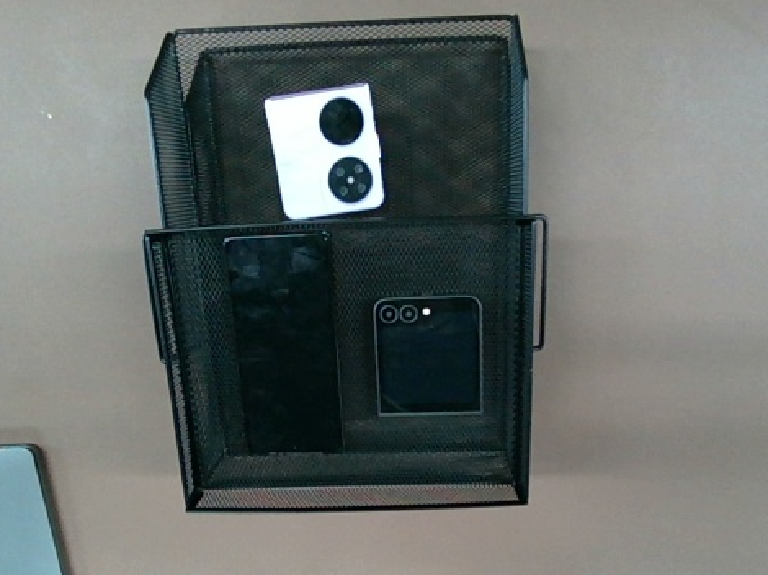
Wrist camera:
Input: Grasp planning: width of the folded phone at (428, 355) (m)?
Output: It's about 0.069 meters across.
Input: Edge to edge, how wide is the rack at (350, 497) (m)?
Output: I'd put it at 0.258 meters.
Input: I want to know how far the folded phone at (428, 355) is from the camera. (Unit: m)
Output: It's about 0.429 meters away.
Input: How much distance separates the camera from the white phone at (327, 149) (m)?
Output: Approximately 0.474 meters.
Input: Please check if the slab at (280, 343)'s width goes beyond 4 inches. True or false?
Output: False.
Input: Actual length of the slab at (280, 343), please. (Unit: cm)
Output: Probably 16.0 centimeters.
